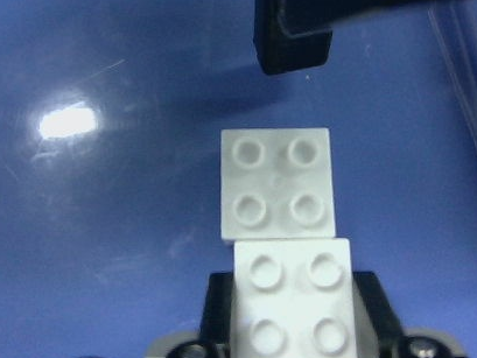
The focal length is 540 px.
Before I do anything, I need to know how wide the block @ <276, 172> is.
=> 3.1 centimeters
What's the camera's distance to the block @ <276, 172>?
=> 15.6 centimeters
